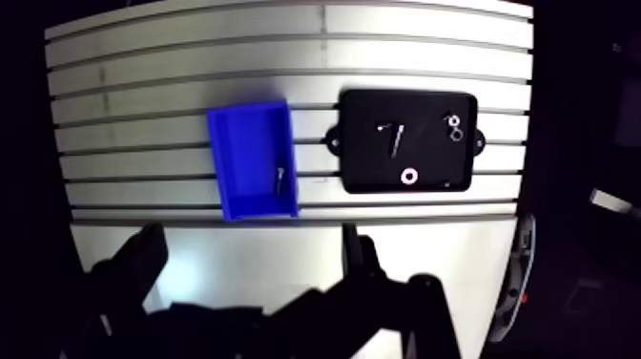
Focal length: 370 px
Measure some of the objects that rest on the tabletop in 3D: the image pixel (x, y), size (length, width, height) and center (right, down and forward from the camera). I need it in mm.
- blue plastic bin: [253, 153], [161, 104, 68], [-86, -24, 497] mm

